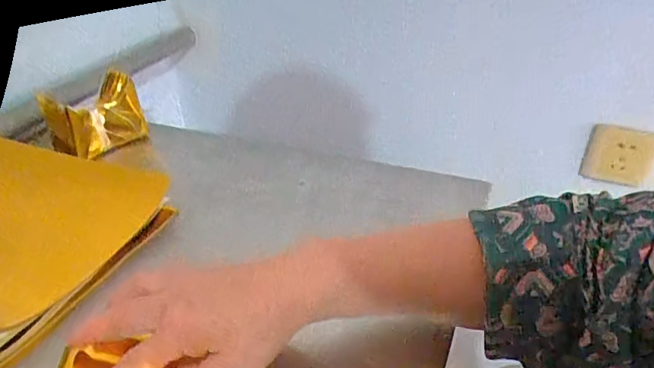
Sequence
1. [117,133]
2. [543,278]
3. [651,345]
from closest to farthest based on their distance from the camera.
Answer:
[651,345], [543,278], [117,133]

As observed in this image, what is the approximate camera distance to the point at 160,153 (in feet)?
2.068

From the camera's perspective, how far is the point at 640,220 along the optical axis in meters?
0.302

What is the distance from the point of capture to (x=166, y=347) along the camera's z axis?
0.321 m

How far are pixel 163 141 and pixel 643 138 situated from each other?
647 millimetres

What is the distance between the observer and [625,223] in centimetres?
30.9

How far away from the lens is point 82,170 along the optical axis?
0.540m

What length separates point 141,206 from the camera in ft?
1.707

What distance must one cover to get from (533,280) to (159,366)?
9.44 inches

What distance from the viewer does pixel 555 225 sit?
0.326 m

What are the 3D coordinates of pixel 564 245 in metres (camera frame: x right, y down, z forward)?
(0.146, 0.038, 0.316)

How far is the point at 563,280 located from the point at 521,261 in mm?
28

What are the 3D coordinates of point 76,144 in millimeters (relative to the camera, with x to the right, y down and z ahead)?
(-279, -44, 573)

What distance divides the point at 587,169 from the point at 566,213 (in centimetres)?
47.4

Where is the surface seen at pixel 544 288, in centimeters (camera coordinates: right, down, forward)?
(13.5, 6.5, 32.0)

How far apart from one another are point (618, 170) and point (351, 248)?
1.857 ft

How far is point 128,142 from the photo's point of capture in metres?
0.615

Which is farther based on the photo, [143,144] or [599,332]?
[143,144]

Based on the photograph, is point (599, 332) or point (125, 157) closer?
point (599, 332)

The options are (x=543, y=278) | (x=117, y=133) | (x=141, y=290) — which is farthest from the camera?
(x=117, y=133)

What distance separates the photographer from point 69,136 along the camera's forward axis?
0.569 metres

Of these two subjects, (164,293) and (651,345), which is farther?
(164,293)
